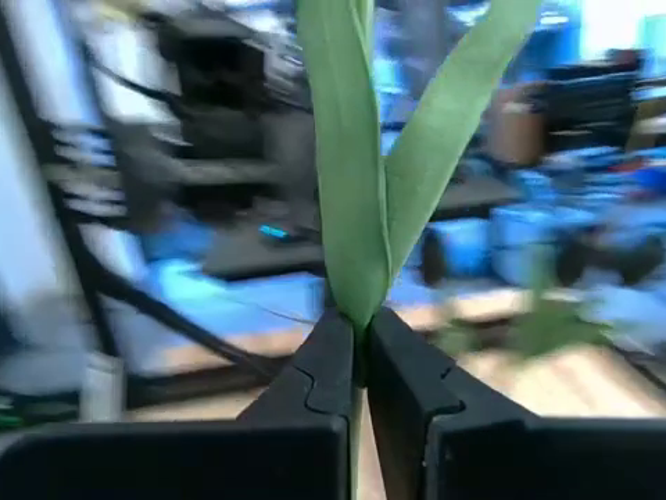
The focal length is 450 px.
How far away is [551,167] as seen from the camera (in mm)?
2346

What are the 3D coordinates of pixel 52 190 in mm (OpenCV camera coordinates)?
(-362, -76, 567)

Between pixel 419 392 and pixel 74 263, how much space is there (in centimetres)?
64.9

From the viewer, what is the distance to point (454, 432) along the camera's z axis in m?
0.055

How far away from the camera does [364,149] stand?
0.331 ft

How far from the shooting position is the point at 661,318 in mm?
2190

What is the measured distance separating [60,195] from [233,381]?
1.214ft

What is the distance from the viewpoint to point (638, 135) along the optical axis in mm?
2347

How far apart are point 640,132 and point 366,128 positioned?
279.9cm

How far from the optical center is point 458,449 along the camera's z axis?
0.051 m

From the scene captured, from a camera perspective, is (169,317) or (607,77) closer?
(169,317)

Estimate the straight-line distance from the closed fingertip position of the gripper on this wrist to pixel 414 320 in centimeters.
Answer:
74.0

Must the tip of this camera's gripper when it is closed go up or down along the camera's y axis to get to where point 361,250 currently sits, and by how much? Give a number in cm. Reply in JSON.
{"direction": "up", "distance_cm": 1.9}

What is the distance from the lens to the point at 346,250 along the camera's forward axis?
10.4 cm

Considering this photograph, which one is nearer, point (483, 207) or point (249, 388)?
point (249, 388)

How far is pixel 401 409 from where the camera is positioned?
0.072 metres

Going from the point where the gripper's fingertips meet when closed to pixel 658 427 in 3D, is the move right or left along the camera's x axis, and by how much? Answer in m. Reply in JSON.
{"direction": "right", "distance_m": 0.018}

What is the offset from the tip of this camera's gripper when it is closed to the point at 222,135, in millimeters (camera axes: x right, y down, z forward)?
(-73, -86, 153)

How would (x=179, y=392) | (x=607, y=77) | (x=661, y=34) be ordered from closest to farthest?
(x=179, y=392) < (x=607, y=77) < (x=661, y=34)

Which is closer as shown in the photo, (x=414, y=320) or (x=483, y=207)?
(x=414, y=320)

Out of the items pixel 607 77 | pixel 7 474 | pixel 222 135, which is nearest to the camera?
pixel 7 474

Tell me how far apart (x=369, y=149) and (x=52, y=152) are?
1.931 ft

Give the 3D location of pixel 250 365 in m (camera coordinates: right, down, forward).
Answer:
(-0.128, 0.179, 0.693)

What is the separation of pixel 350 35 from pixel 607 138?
2.593m

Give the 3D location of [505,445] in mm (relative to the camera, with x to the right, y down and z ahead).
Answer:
(16, 18, 42)

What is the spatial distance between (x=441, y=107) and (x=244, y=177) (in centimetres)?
17.2

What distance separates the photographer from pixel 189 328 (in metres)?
0.674
